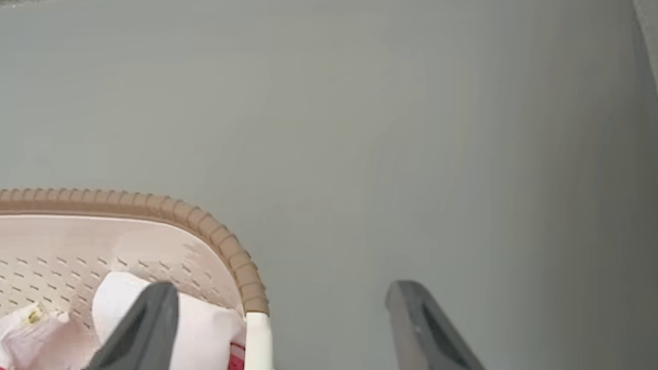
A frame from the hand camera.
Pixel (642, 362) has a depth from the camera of 30.0 cm.
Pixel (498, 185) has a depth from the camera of 37.6 cm.
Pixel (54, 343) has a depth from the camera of 29.1 cm.
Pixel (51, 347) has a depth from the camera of 28.9 cm.
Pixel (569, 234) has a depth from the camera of 35.1 cm.
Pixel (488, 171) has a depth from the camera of 38.4 cm.
